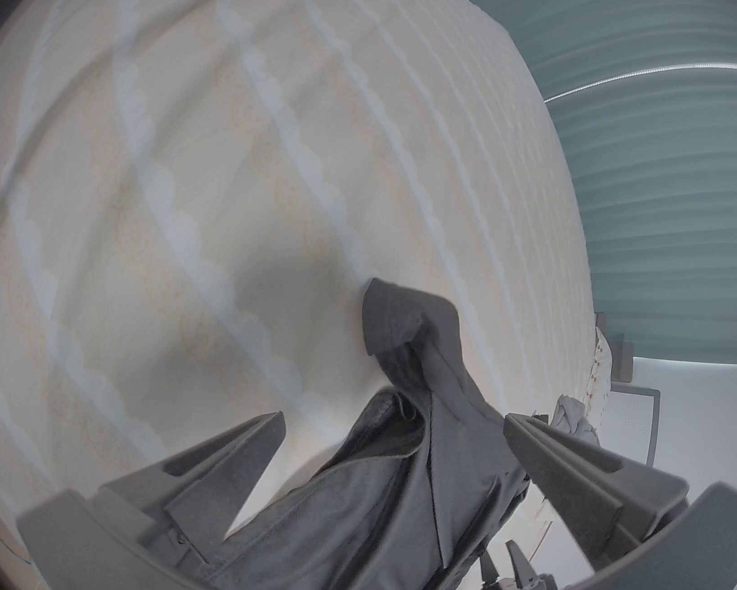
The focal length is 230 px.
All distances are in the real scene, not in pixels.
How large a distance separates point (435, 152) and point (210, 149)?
0.556 ft

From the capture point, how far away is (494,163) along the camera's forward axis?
0.809 feet

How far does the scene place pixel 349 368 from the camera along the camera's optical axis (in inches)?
5.22

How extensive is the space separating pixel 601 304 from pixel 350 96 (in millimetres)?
1770

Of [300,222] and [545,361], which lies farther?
[545,361]

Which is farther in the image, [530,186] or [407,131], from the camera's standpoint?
[530,186]

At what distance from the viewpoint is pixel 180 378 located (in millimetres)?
86

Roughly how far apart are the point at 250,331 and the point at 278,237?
48mm

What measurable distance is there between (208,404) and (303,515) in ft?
0.298

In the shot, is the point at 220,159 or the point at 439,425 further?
the point at 439,425

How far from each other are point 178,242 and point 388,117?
0.162 metres

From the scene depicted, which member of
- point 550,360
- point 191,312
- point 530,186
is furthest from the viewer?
point 550,360

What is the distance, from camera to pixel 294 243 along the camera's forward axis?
0.118 m

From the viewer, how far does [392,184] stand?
0.154 metres

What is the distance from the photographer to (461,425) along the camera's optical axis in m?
0.185

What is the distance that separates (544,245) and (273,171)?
0.432 metres

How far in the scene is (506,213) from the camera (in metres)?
0.255

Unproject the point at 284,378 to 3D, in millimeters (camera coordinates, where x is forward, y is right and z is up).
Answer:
(113, -43, -42)

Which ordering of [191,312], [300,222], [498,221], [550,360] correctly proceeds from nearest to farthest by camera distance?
[191,312]
[300,222]
[498,221]
[550,360]

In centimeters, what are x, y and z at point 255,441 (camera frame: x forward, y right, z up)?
(7.0, -4.1, -5.1)

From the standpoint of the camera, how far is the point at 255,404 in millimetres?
104

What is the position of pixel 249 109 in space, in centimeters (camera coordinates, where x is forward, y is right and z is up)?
(10.1, -6.7, 10.0)

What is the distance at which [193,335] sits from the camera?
0.091 metres
